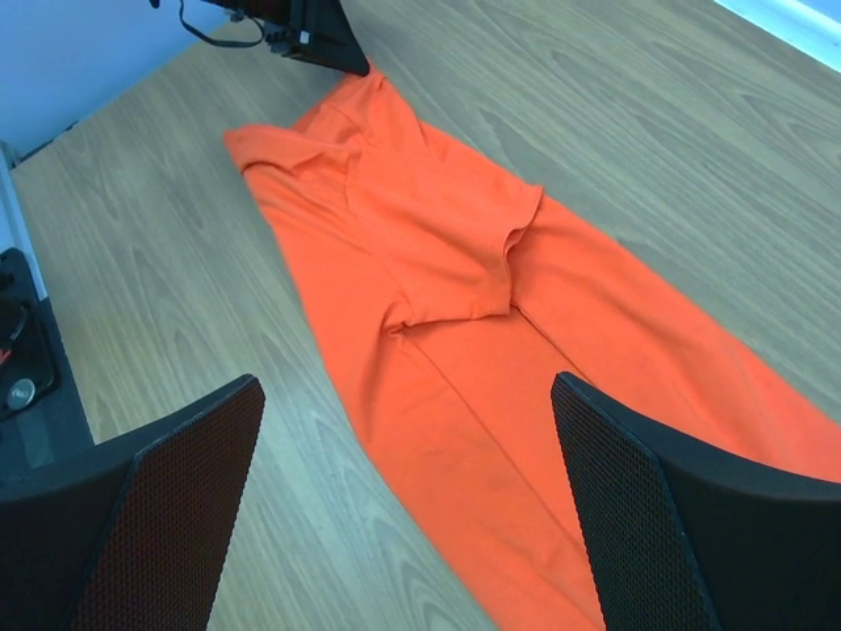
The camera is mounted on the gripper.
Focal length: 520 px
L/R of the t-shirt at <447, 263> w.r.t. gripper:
right
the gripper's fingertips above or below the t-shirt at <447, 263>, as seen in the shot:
below
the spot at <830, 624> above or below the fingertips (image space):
below
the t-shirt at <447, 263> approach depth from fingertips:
22.3 cm
